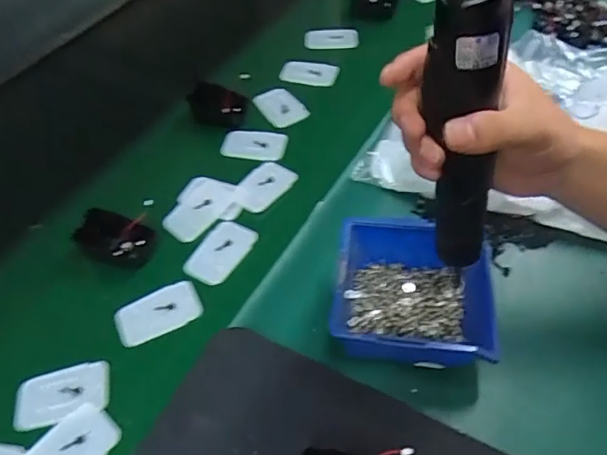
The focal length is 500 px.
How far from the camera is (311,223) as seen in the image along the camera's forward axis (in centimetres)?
49.0

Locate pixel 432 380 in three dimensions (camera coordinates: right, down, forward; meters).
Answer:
(0.102, 0.121, 0.396)

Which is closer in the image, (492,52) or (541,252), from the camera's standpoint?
(492,52)

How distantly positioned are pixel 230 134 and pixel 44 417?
1.118 feet

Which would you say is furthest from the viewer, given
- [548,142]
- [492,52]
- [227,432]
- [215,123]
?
[215,123]

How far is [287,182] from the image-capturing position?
0.540 meters

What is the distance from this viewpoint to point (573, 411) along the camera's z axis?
390mm

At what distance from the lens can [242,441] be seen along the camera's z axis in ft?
1.210

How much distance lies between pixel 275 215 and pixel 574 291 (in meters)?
0.289

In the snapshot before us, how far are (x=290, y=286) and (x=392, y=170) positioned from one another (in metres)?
0.164

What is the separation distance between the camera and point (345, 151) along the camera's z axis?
2.412 ft

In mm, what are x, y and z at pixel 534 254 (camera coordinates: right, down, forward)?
(216, 25, 469)

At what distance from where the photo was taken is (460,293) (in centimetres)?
41.7

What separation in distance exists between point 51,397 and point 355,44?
1.867 ft

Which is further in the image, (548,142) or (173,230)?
(173,230)

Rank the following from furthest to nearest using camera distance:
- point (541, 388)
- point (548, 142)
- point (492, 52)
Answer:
point (541, 388)
point (548, 142)
point (492, 52)

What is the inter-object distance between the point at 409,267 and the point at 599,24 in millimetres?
469

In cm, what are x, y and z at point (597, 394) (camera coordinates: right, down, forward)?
(23.2, 13.2, 39.7)

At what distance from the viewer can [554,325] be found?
44.4 centimetres

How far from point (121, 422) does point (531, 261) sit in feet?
1.250

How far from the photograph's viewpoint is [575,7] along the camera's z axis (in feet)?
2.200

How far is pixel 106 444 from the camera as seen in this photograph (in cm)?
38.2

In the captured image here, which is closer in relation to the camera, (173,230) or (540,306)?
(540,306)
